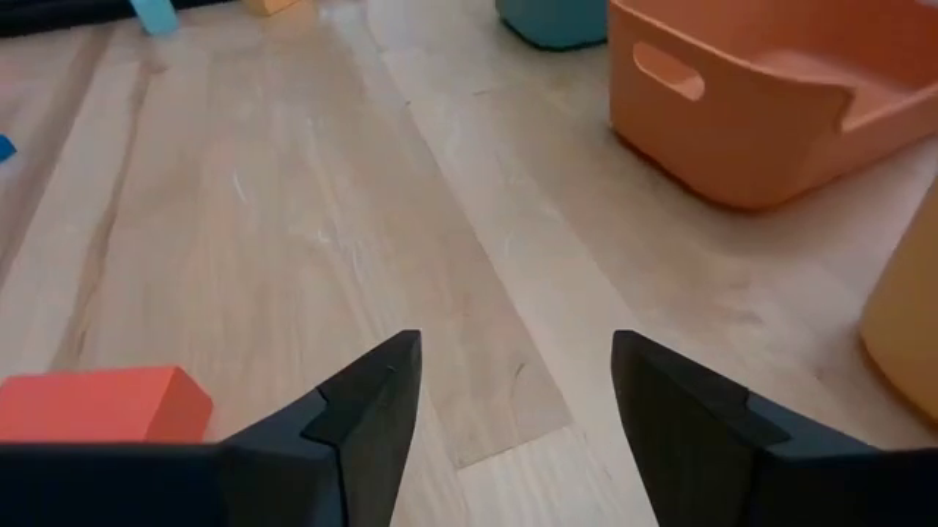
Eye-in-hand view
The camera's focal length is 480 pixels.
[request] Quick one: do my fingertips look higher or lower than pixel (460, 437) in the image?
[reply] In the image, the fingertips appear higher than pixel (460, 437).
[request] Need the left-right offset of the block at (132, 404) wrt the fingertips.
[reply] About 12.3 cm left.
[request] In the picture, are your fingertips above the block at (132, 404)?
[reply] Yes.
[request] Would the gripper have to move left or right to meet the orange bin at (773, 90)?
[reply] Hmm, right.
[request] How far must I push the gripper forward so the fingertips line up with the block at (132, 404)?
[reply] The block at (132, 404): 3.4 cm.
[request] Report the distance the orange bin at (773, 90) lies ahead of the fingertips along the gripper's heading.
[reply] Around 10.4 cm to go.
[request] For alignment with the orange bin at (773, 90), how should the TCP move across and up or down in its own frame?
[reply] Go 10.9 cm right and 5.6 cm up.
